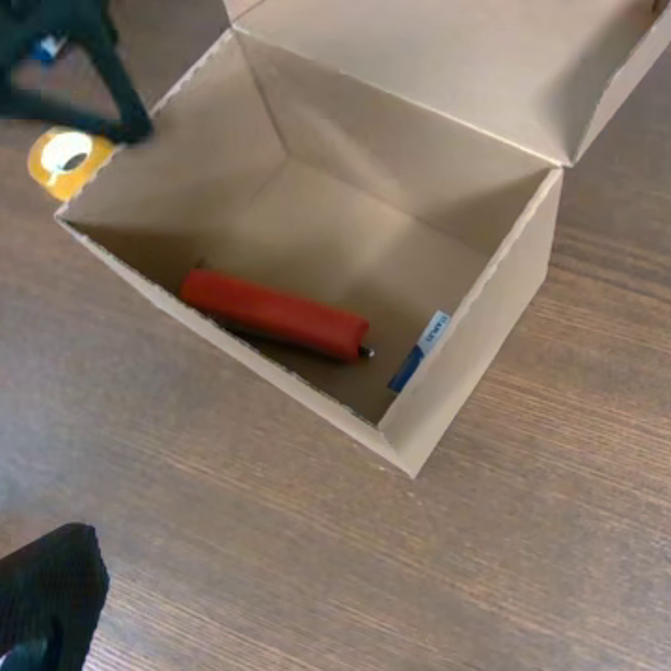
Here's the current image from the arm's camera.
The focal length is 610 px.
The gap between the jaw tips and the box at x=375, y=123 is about twenty-six centimetres.
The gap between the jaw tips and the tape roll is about forty-three centimetres.
